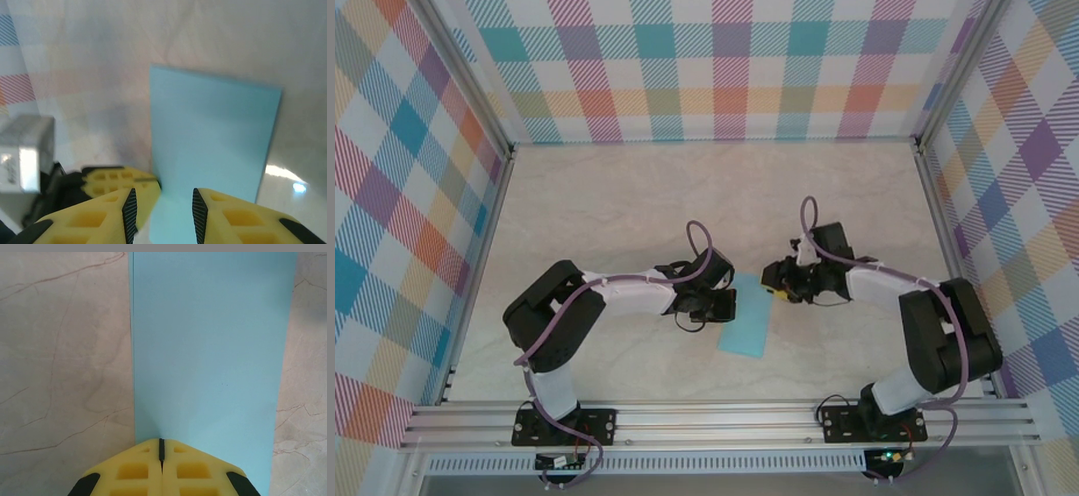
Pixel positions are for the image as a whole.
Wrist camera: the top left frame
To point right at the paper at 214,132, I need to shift three centimetres to the right and one centimetre up.
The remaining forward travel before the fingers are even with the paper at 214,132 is four centimetres.
